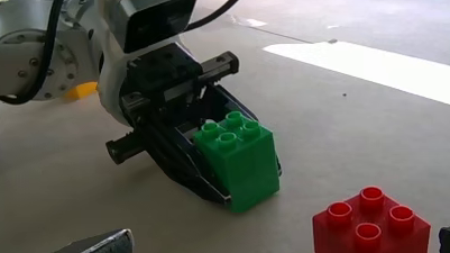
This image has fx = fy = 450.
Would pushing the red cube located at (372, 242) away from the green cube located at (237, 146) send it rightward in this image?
Yes.
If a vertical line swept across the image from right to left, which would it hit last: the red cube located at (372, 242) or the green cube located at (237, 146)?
The green cube.
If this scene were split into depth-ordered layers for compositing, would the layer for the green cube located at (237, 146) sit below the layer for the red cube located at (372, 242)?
Yes.
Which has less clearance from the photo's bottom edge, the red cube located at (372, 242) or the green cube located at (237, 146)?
The red cube.
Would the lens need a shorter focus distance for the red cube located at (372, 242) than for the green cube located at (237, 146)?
Yes.
